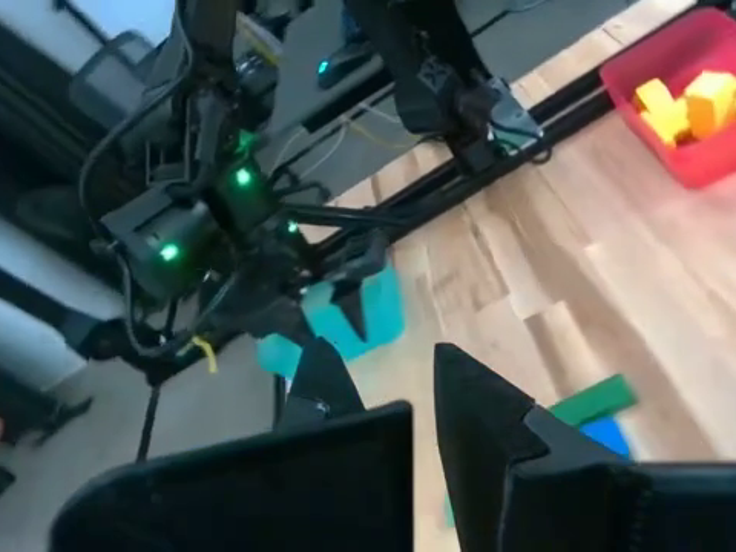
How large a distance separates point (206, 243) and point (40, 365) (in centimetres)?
330.0

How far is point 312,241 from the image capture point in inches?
32.73

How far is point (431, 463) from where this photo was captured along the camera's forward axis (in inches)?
18.73

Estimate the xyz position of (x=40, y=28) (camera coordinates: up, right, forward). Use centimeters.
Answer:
(134.6, -177.6, 277.5)

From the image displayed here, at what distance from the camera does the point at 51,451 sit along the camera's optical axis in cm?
279.6

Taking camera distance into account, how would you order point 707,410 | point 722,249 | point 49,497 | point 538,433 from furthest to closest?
point 49,497 > point 722,249 > point 707,410 > point 538,433

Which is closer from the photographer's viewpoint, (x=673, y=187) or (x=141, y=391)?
(x=673, y=187)

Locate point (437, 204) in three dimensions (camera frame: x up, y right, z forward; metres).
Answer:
(0.098, 0.096, 0.679)

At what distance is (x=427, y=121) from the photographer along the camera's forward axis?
1.939ft

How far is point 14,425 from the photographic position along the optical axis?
9.839ft

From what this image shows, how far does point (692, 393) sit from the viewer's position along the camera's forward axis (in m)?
0.379

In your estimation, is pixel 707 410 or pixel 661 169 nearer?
pixel 707 410

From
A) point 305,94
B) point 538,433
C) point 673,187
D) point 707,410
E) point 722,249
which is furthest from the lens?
point 305,94

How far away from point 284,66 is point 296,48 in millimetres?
67

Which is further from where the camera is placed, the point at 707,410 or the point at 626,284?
the point at 626,284

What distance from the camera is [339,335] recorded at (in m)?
0.588

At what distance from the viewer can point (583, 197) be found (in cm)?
55.7

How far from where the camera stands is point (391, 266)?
683 millimetres

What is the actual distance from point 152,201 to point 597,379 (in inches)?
15.63

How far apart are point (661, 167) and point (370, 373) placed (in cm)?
39.5

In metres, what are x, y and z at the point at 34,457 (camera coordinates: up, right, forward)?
(-1.021, -1.871, 2.868)

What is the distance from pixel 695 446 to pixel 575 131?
0.411m

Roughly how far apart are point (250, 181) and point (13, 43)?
2939 millimetres
